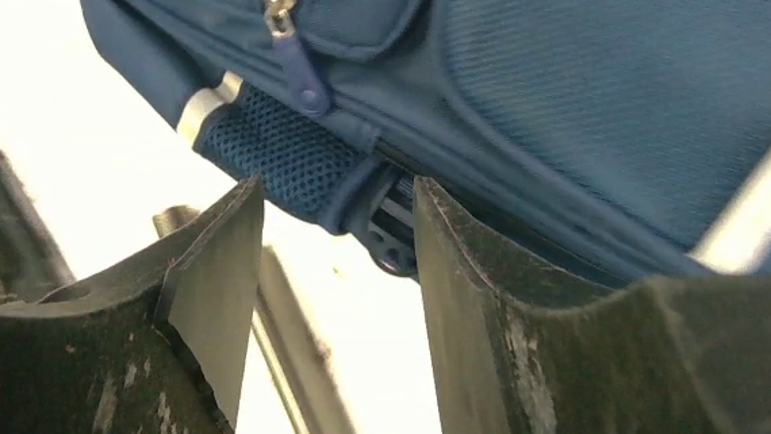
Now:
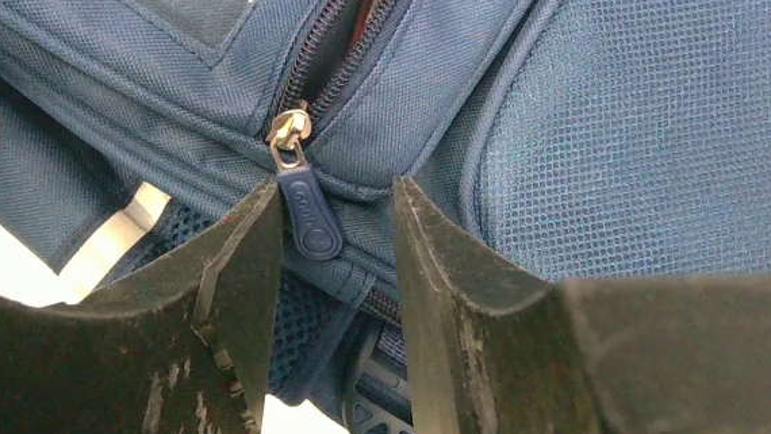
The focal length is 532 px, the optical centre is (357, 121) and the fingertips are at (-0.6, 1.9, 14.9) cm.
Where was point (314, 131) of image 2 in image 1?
[299, 0]
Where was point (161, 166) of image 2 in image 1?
[221, 50]
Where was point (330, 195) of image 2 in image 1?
[321, 55]
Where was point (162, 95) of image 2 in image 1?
out of view
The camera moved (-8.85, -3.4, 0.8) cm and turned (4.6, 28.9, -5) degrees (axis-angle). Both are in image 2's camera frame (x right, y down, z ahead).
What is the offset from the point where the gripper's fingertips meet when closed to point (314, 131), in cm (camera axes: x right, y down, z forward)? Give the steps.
Same point in image 1: (299, 0)
Lens distortion: small
Corrected for the turn = (299, 0) rotated by (-4.6, -28.9, 5) degrees = (0, 6)
Shift in x = 0 - 314 = -314 px
Pixels from centre = 0 - 357 = -357 px
Depth = (focal length * move right - pixels from centre * move ahead) / shift = (532 * (-8.85) - (-357) * 0.8) / (-314) = (-4708.2 - (-285.6)) / (-314) = -4422.6 / (-314) = 14.1 cm
Right of the camera = (x - centre x) * depth / focal length = (314 - 357) * 14.1 / 532 = -1.1 cm
Down from the camera = (y - centre y) * depth / focal length = (131 - 121) * 14.1 / 532 = 0.3 cm
Offset = (right, down, depth) - fingertips = (-1.1, 0.3, 14.1) - (-0.6, 1.9, 14.9) = (-0.5, -1.6, -0.8) cm
Would closing now pinch that exact spot? maybe
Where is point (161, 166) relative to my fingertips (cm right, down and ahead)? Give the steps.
Same point in image 1: (221, 50)
Lens distortion: small
Corrected for the turn = (221, 50) rotated by (-4.6, -28.9, 5) degrees = (-131, 49)
Shift in x = -131 - 161 = -292 px
Pixels from centre = -131 - 357 = -488 px
Depth = (focal length * move right - pixels from centre * move ahead) / shift = (532 * (-8.85) - (-488) * 0.8) / (-292) = (-4708.2 - (-390.4)) / (-292) = -4317.8 / (-292) = 14.8 cm
Right of the camera = (x - centre x) * depth / focal length = (161 - 357) * 14.8 / 532 = -5.5 cm
Down from the camera = (y - centre y) * depth / focal length = (166 - 121) * 14.8 / 532 = 1.3 cm
Offset = (right, down, depth) - fingertips = (-5.5, 1.3, 14.8) - (-0.6, 1.9, 14.9) = (-4.9, -0.6, -0.1) cm
Would closing now pinch that exact spot? maybe
